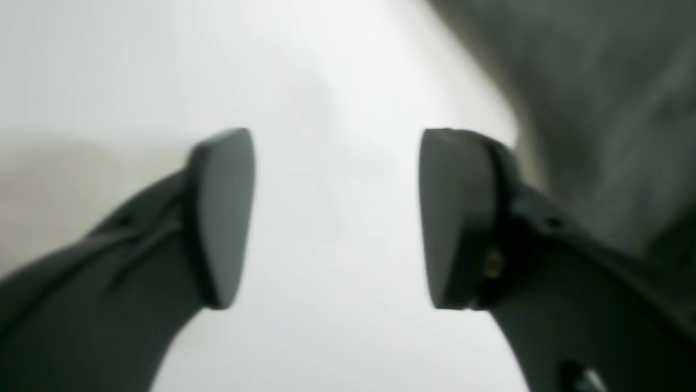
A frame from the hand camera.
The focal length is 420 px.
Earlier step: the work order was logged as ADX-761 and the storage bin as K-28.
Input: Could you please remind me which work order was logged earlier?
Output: The work order logged earlier was ADX-761.
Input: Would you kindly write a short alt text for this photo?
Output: A robot gripper's two dark fingers are held apart over a blurry, pale surface.
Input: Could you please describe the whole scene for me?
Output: Two dark gripper fingers come in from the lower corners, with nothing held between them. Behind them is a blurry, mostly white surface, and a dark grey area that may be fabric fills the upper right and right side.
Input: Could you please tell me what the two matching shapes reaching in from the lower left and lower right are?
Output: Gripper fingers
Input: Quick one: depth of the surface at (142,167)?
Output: 0.213 m
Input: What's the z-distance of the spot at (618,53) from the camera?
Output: 0.184 m
